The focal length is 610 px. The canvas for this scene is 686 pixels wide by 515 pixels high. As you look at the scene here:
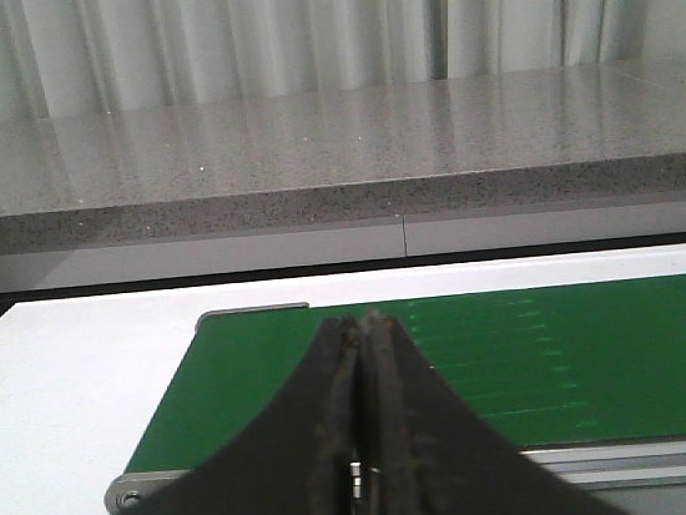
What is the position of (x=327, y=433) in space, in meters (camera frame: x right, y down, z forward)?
(-0.002, 0.021, 0.075)

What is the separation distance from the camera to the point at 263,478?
65mm

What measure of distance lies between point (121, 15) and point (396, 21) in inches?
19.84

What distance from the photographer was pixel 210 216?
61.4cm

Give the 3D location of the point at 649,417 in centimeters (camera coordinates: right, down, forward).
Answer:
(14.4, 7.5, 29.1)

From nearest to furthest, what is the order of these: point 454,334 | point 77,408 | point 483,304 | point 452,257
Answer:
point 454,334
point 483,304
point 77,408
point 452,257

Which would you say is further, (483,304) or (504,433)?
(483,304)

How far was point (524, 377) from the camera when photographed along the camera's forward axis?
13.11 inches

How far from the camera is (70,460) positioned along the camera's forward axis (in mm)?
423

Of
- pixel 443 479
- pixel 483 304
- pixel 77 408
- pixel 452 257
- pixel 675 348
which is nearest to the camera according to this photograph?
pixel 443 479

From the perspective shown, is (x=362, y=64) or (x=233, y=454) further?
(x=362, y=64)

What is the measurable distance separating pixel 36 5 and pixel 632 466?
1.190 metres

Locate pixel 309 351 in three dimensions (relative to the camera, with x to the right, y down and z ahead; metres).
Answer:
(-0.005, 0.015, 0.099)

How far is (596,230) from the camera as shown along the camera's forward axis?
609mm

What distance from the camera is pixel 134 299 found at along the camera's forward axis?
63.7cm

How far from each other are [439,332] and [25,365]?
1.210ft

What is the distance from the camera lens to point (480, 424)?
3.02 inches

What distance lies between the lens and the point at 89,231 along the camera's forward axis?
62.9 cm

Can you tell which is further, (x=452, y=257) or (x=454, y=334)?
(x=452, y=257)

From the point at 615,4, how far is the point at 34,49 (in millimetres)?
1092

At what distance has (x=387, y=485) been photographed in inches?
2.83

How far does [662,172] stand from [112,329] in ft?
1.761

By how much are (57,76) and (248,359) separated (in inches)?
38.71
